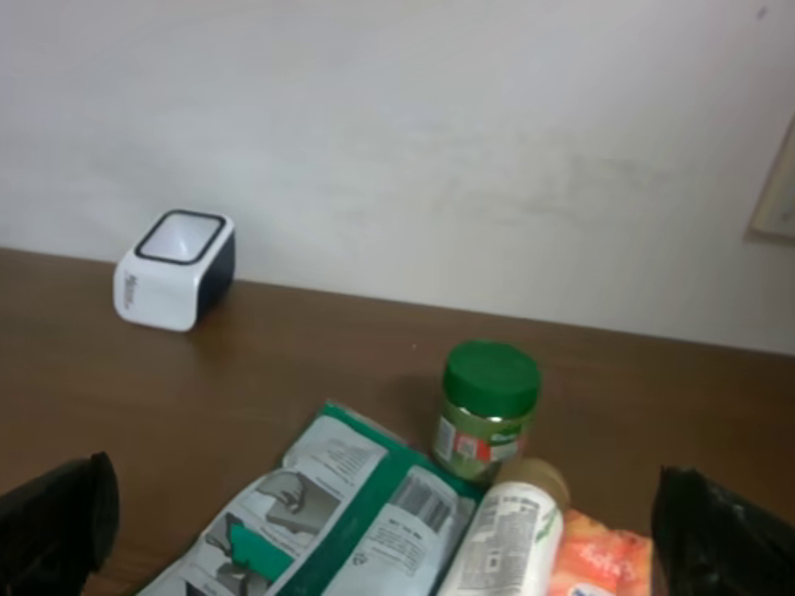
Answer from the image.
Question: How far off is the jar near (x=489, y=371) from the hand's fingertips in mm? Answer in JSON.
Answer: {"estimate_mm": 282}

